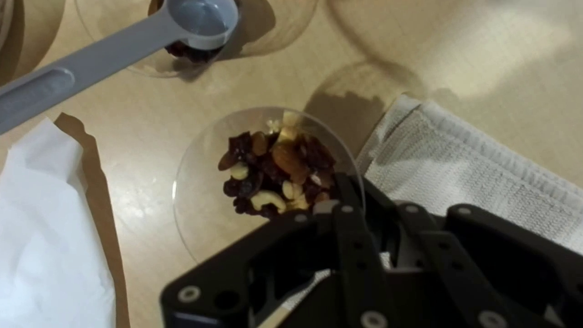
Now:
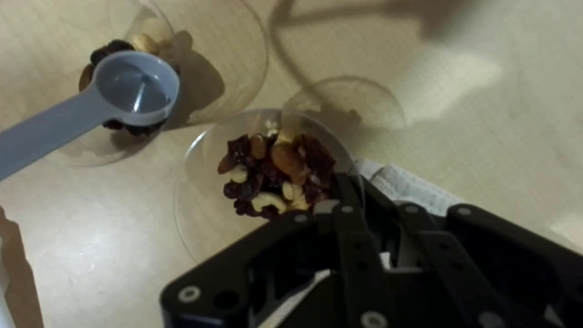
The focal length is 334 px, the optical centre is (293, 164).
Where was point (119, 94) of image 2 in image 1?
[185, 18]
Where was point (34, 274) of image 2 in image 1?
[108, 182]
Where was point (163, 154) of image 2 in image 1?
[217, 82]
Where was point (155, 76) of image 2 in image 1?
[215, 5]
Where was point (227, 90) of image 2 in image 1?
[277, 23]
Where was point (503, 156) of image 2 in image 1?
[547, 101]
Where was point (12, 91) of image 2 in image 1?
[89, 18]
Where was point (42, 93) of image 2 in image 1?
[114, 21]
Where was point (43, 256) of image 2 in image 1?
[115, 167]
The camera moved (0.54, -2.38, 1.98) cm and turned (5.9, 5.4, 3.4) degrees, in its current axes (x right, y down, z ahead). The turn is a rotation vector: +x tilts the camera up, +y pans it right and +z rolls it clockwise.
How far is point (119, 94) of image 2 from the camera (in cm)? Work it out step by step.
In image 1: (185, 18)
Lens distortion: small
With the camera's turn undone = (185, 18) rotated by (-5.9, -5.4, -3.4) degrees = (146, 60)
Shift in y = 60 - 94 = -34 px
Pixels from centre = 60 - 164 = -104 px
Depth = (focal length * move down - pixels from centre * move ahead) / shift = (334 * (-2.38) - (-104) * 1.98) / (-34) = (-794.92 - (-205.92)) / (-34) = -589 / (-34) = 17.3 cm
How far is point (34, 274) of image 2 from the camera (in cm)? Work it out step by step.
In image 1: (108, 182)
Lens distortion: small
With the camera's turn undone = (108, 182) rotated by (-5.9, -5.4, -3.4) degrees = (64, 232)
Shift in y = 232 - 274 = -42 px
Pixels from centre = 232 - 164 = 68 px
Depth = (focal length * move down - pixels from centre * move ahead) / shift = (334 * (-2.38) - 68 * 1.98) / (-42) = (-794.92 - 134.64) / (-42) = -929.56 / (-42) = 22.1 cm
